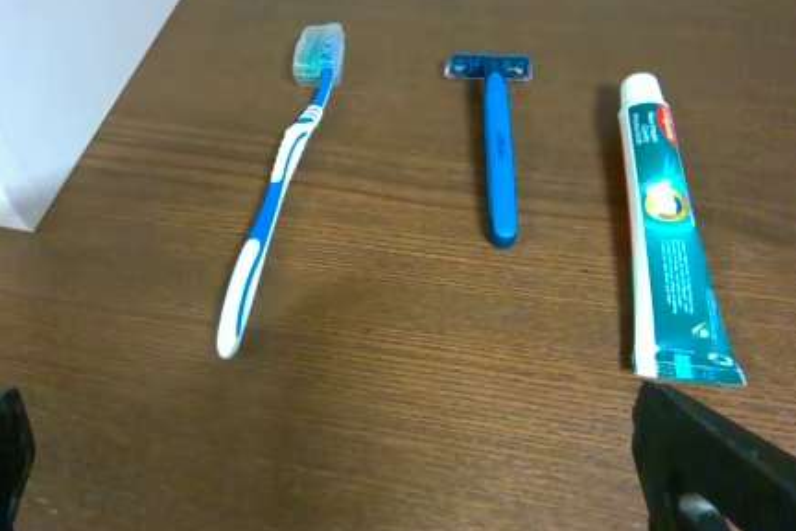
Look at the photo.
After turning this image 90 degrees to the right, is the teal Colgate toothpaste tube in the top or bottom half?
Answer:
bottom
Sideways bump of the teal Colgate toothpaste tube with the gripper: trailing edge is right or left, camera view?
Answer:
left
